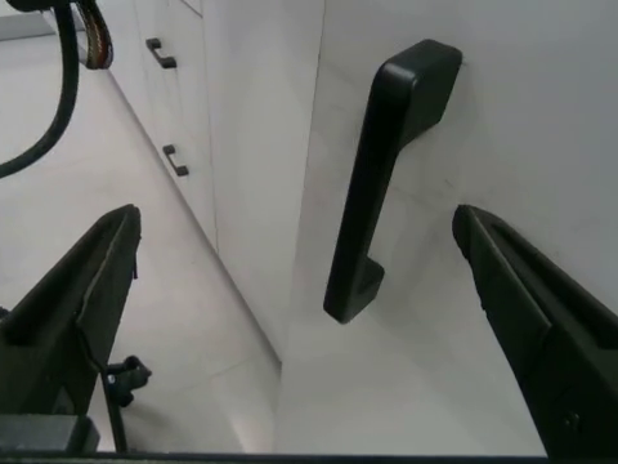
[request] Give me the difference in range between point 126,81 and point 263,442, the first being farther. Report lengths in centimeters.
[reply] 44.5 cm.
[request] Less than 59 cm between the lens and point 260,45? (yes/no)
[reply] Yes.
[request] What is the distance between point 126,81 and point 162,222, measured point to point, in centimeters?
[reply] 44.2 cm.
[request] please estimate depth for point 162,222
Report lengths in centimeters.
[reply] 101.9 cm.
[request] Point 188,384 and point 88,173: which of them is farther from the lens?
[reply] Point 88,173.
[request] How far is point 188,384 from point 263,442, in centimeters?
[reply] 16.8 cm.
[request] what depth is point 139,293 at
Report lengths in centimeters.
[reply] 87.9 cm.
